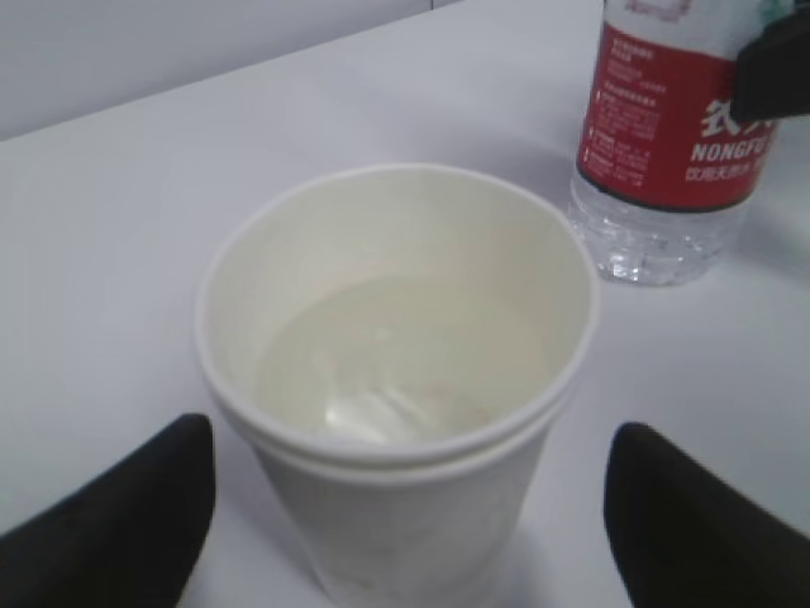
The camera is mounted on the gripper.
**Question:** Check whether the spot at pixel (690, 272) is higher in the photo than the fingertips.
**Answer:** Yes.

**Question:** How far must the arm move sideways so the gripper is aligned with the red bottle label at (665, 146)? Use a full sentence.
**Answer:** The left/right displacement of the red bottle label at (665, 146) relative to the tool tip is 0.079 m right.

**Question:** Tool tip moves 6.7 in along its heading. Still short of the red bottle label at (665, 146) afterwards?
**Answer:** No.

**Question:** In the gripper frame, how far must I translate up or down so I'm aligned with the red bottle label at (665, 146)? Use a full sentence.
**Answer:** In the tool frame, the vertical correction needed to align with the red bottle label at (665, 146) is 0.042 m up.

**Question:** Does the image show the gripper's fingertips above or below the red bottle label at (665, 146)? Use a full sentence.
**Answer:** The gripper's fingertips appear below the red bottle label at (665, 146) in the image.

